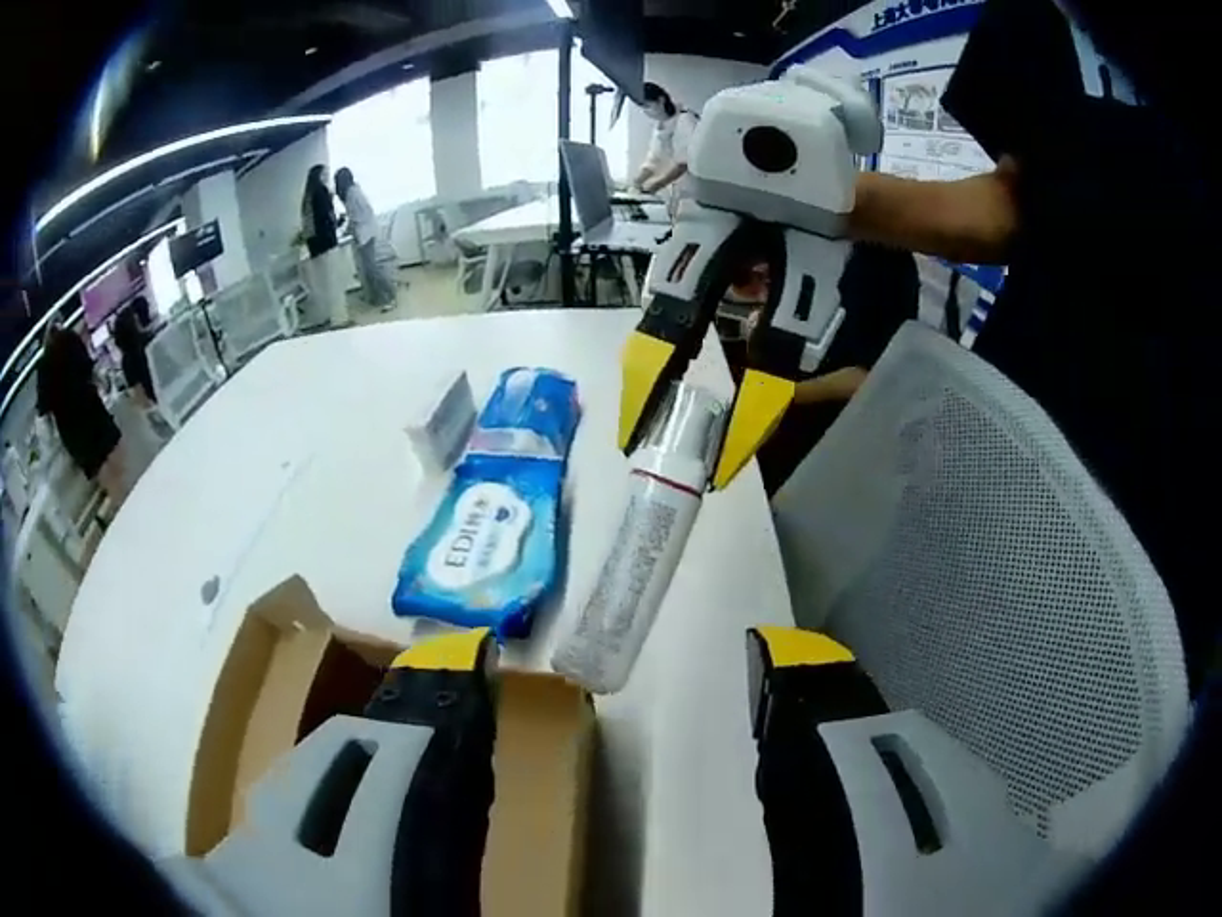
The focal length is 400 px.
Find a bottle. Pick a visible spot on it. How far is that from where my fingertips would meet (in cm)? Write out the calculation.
Where the fingertips would meet: pixel (618, 610), depth ≈ 12.4 cm
Bottle: pixel (673, 463), depth ≈ 14.1 cm
Ahead = object depth − fingertip depth = 14.1 − 12.4 = 1.7 cm
Right of the fingertips ≈ 1.9 cm
Down from the fingertips ≈ -4.8 cm
Straight-line distance = √(ahead² + right² + down²) = √(1.7² + 1.9² + (-4.8)²) = 5.4 cm
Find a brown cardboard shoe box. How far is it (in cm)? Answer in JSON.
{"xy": [312, 667], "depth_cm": 15.3}
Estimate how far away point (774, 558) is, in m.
0.325
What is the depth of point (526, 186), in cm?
339.7
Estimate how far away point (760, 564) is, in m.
0.321
